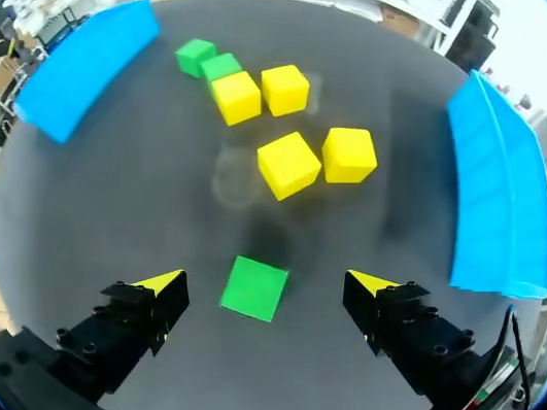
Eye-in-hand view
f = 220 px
Which of the two, the surface at (414, 302) or the surface at (271, 150), is further from the camera?
A) the surface at (271, 150)
B) the surface at (414, 302)
A)
Find the distance between the surface at (333, 276) and the camera.
A) 0.039 m
B) 0.073 m
C) 0.138 m
C)
dist the surface at (414, 302) to the surface at (212, 236)?
A) 0.125 m
B) 0.064 m
A)
